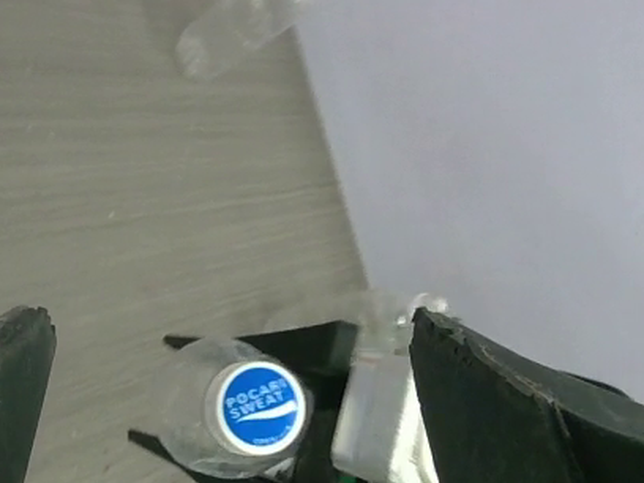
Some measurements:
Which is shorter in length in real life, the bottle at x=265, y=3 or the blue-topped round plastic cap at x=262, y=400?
the blue-topped round plastic cap
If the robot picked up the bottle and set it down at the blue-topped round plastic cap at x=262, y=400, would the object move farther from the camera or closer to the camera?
closer
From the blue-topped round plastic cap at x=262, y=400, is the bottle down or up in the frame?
up
